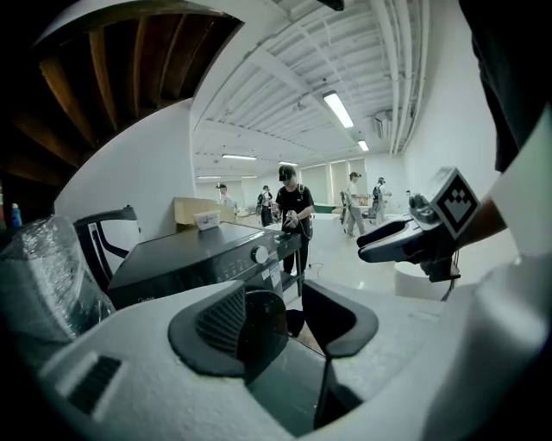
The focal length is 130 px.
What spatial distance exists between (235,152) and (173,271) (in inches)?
180.88

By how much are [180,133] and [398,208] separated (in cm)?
596.2

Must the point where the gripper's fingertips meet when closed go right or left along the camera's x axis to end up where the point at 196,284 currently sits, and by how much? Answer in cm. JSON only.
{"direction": "left", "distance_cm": 23.8}

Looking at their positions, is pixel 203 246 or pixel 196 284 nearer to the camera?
pixel 196 284

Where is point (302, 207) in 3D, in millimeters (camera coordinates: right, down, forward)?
(298, -120, 1496)

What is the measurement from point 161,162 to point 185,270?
1.609 meters

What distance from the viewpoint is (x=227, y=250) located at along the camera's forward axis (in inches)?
15.45

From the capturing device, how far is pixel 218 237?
1.750ft

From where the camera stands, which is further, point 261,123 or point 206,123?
point 261,123

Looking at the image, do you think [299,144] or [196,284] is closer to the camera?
[196,284]

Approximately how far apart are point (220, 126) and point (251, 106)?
2.718ft

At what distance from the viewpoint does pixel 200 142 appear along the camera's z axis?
2.847 meters

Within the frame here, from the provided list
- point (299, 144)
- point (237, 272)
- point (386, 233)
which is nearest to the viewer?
point (386, 233)

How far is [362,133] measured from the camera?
9.815ft

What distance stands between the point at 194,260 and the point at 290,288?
1653 millimetres

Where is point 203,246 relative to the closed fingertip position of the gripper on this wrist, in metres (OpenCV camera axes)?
(-0.274, 0.054, 0.324)

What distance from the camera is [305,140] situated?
3.826 m

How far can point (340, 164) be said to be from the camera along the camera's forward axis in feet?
16.054

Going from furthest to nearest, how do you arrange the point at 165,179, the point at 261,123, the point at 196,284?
1. the point at 261,123
2. the point at 165,179
3. the point at 196,284

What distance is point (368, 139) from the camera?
3.275 meters

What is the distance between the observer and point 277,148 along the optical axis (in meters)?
4.225

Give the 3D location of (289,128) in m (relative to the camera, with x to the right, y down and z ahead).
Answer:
(0.326, -2.289, 2.967)

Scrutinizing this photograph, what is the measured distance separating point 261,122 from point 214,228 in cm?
288.5

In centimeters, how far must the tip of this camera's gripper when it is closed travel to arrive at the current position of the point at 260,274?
41.6

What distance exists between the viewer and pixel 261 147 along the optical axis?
3967mm

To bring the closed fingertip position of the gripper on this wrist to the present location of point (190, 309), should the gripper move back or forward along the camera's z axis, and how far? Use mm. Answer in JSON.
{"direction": "back", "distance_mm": 62}

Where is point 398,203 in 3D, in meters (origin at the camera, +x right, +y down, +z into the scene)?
(4.219, -0.477, 3.551)
